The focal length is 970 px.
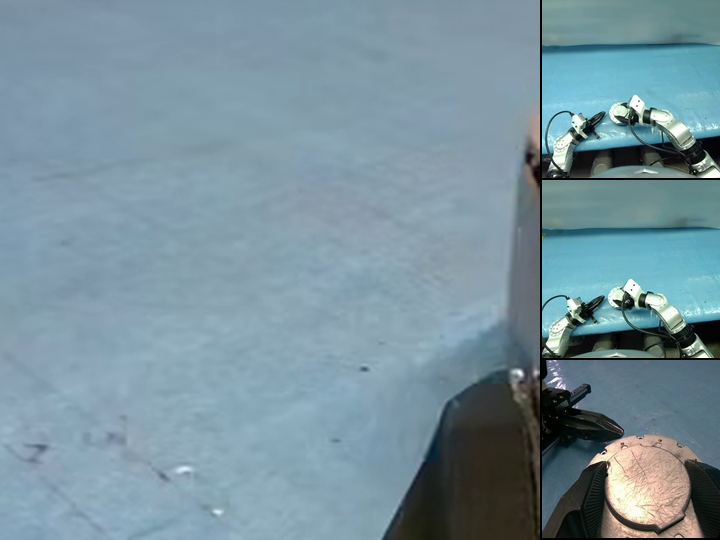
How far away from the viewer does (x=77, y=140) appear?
22.9 centimetres

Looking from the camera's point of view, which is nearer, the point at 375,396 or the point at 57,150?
the point at 375,396

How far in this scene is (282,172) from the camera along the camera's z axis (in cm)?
21.4

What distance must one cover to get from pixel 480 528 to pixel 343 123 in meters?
0.181

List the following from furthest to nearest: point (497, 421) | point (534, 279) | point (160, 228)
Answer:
point (160, 228)
point (534, 279)
point (497, 421)

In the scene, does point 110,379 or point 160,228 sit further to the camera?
point 160,228

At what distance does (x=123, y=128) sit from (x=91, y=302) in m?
0.079

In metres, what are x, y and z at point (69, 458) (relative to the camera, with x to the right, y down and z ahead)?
(-0.026, 0.025, 0.136)

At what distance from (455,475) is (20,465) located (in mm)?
77

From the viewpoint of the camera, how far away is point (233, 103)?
251 millimetres

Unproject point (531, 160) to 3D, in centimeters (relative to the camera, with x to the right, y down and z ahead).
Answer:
(3.7, -1.5, 13.2)

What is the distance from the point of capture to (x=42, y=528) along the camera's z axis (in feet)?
0.412

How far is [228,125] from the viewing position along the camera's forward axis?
0.239 m

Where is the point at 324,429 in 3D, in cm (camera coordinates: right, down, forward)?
(0.8, 2.3, 13.9)

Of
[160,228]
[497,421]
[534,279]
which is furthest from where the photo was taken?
[160,228]

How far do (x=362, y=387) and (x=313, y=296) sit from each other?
0.027 m

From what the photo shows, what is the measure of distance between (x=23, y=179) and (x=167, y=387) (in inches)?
3.16

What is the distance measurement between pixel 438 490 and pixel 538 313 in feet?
0.201

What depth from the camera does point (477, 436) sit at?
7.8 cm

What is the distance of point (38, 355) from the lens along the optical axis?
0.155 metres

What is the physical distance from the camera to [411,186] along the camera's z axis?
208mm

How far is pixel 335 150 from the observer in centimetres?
22.6

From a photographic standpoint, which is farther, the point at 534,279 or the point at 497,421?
the point at 534,279
